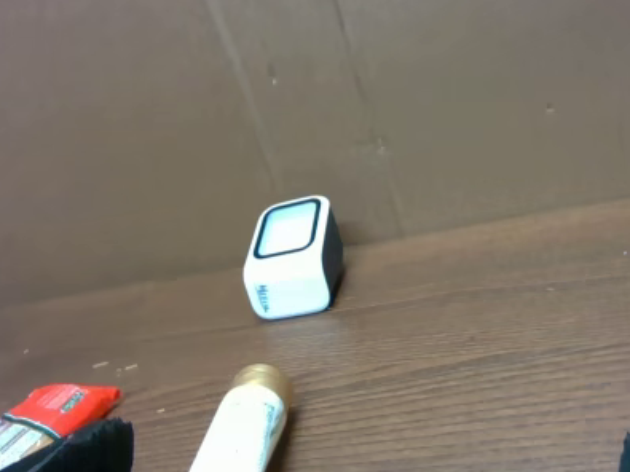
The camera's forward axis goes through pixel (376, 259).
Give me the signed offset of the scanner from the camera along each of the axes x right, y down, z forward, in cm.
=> (-8.5, -0.2, 53.8)
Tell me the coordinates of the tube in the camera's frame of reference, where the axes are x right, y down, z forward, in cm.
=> (-9.2, 12.6, 32.4)
